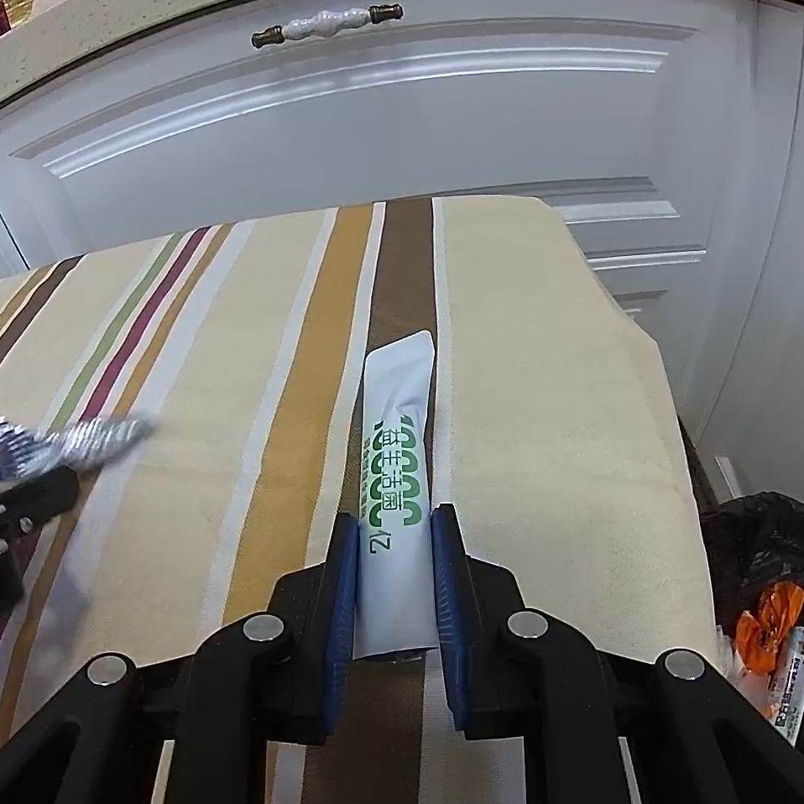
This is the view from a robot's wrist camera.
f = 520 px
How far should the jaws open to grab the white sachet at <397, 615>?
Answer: 0.016 m
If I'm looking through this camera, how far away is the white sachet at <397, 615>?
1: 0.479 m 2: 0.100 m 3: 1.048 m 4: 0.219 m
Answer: 2
